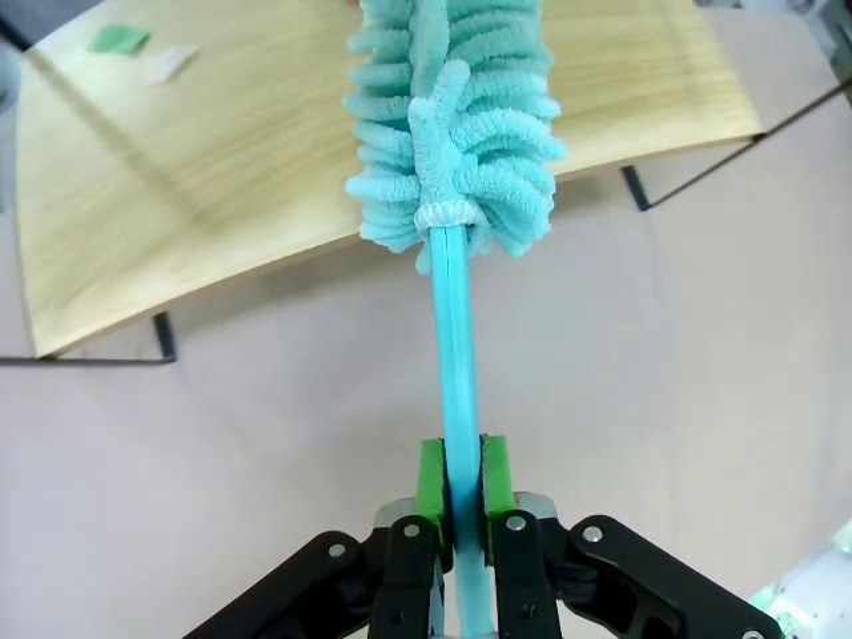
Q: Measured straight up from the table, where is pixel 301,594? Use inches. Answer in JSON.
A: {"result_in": 3.9}
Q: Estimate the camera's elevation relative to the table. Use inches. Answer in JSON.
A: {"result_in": 7.4}
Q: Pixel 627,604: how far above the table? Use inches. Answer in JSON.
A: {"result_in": 4.0}
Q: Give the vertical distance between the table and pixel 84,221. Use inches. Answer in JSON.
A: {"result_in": 0.0}
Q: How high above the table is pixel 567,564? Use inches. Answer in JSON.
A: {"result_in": 3.6}
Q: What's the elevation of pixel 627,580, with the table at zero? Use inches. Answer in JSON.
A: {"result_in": 4.0}
